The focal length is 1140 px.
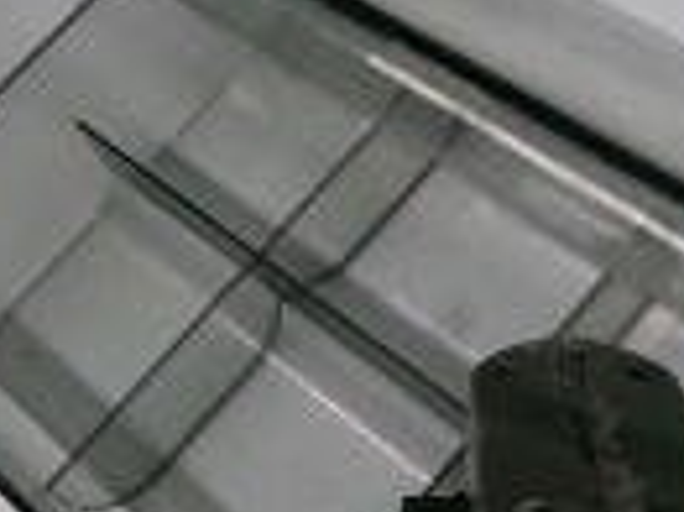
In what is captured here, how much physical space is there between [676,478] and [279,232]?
0.180 meters

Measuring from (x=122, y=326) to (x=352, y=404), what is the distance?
59mm

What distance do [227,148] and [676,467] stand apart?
0.202 metres

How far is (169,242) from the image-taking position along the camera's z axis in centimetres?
26.3

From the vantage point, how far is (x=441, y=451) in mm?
217

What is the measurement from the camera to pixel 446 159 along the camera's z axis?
9.84 inches

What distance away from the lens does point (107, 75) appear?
0.253 meters

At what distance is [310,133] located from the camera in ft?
0.871

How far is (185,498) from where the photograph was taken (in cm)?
23.0

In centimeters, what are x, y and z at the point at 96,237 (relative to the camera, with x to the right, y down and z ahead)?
(-5.6, -0.4, 27.1)

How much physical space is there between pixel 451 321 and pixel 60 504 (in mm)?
89

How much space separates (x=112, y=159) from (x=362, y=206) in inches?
2.27

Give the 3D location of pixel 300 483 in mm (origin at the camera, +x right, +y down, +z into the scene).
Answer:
(-8, 45, 224)

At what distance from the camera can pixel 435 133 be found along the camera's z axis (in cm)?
25.3

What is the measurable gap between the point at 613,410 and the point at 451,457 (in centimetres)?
11.7

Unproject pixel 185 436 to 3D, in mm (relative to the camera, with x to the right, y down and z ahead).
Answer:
(-32, 37, 237)

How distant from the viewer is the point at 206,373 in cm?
24.3

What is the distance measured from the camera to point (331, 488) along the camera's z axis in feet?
0.725
